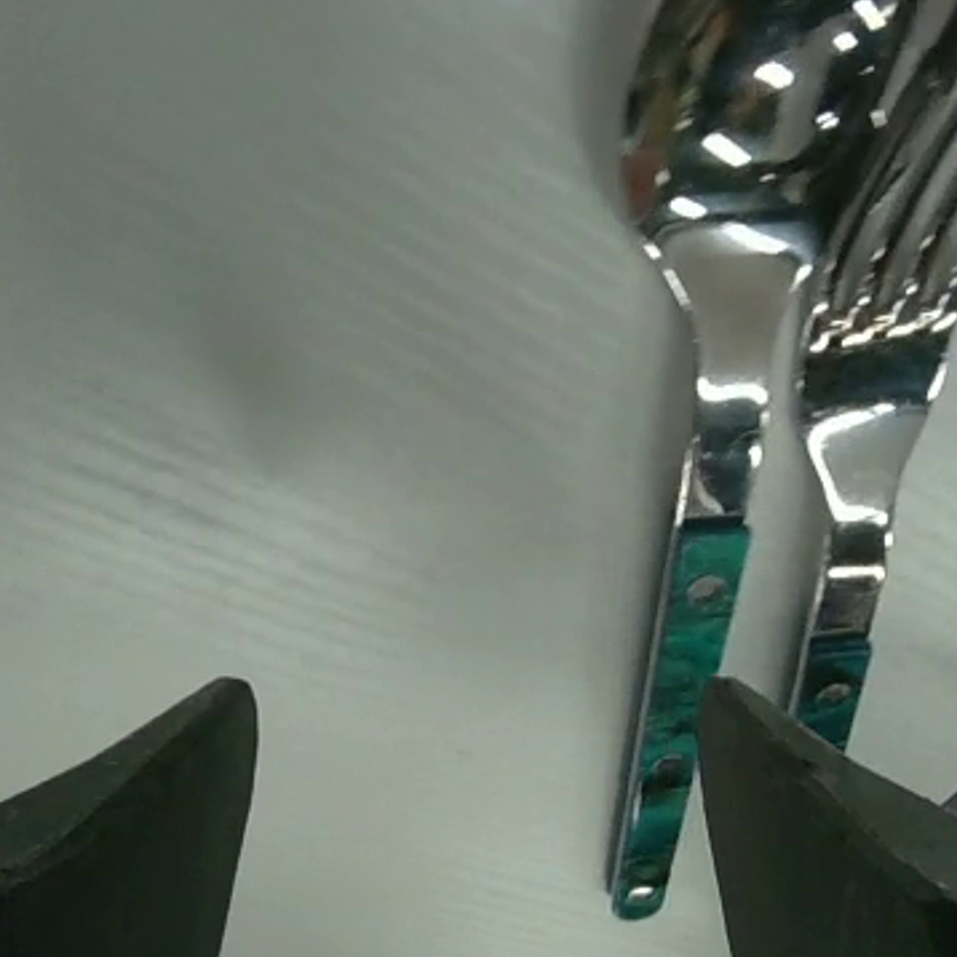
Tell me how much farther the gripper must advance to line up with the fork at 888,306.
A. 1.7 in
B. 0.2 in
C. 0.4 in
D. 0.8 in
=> A
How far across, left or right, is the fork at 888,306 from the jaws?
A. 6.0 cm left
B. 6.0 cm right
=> B
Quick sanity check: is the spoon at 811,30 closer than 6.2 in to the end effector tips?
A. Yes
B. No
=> A
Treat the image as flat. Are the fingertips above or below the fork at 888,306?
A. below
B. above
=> A
